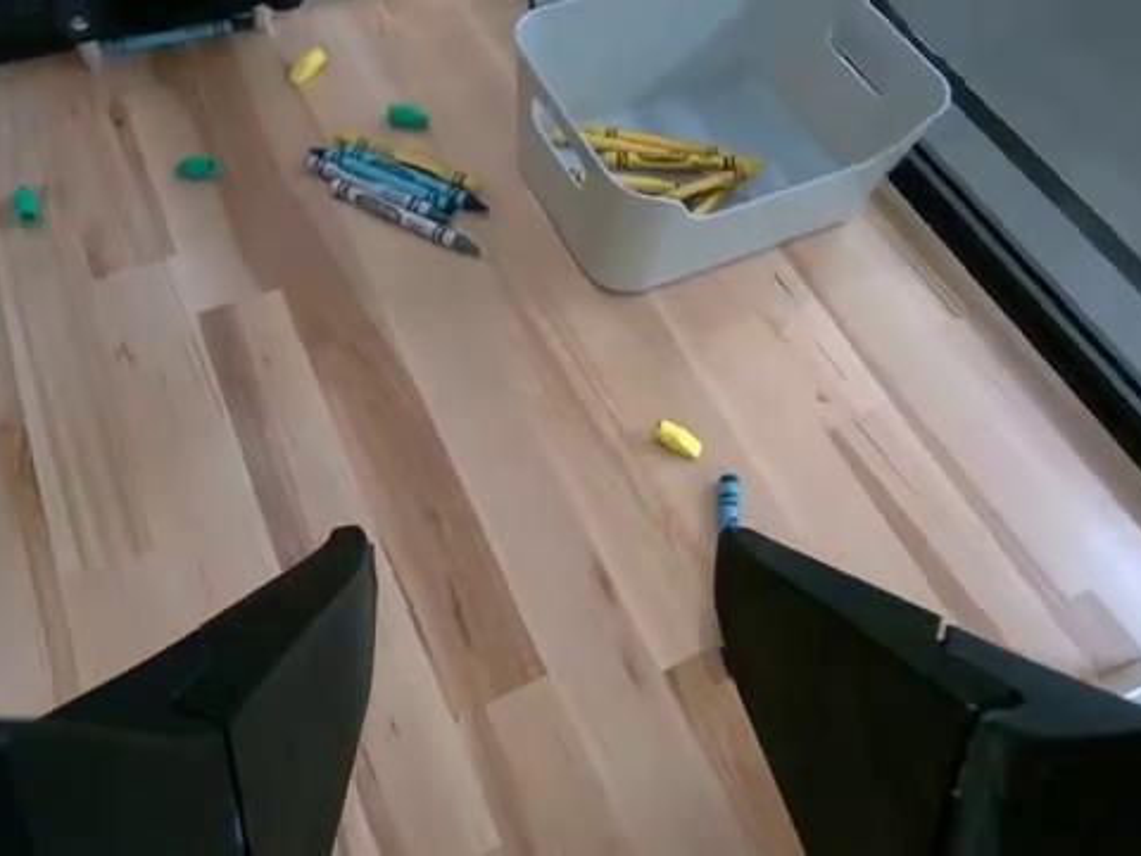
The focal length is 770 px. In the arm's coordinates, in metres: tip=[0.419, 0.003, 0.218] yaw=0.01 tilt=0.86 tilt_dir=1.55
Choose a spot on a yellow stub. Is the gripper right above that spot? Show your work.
Yellow stub: at (673, 438)
Where the gripper would land: (495, 747)
Offset right in the image ≈ 0.086 m
Offset up in the image ≈ 0.136 m
Image right, in the arm's axes = (cos(yaw), sin(yaw)) = (cos(0.01), sin(0.01)) = (1.000, 0.010)
Image up, in the arm's axes = (-sin(yaw), cos(yaw)) = (-0.010, 1.000)
Move = offset right × image right + offset up × image up = 0.086 × (1.000, 0.010) + 0.136 × (-0.010, 1.000) = (0.085, 0.137) m
Target = tip + move = (0.419, 0.003) + (0.085, 0.137) = (0.504, 0.140) m
Length of the move = √(0.085² + 0.137²) = 0.161 m
Lined up (within 0.02 m)? 0.161 ≥ 0.02, so no
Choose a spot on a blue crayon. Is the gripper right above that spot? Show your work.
Blue crayon: at (726, 479)
Where the gripper would land: (495, 747)
Offset right in the image ≈ 0.109 m
Offset up in the image ≈ 0.117 m
Image right, in the arm's axes = (cos(yaw), sin(yaw)) = (cos(0.01), sin(0.01)) = (1.000, 0.010)
Image up, in the arm's axes = (-sin(yaw), cos(yaw)) = (-0.010, 1.000)
Move = offset right × image right + offset up × image up = 0.109 × (1.000, 0.010) + 0.117 × (-0.010, 1.000) = (0.108, 0.118) m
Target = tip + move = (0.419, 0.003) + (0.108, 0.118) = (0.527, 0.121) m
Length of the move = √(0.108² + 0.118²) = 0.160 m
Lined up (within 0.02 m)? 0.160 ≥ 0.02, so no
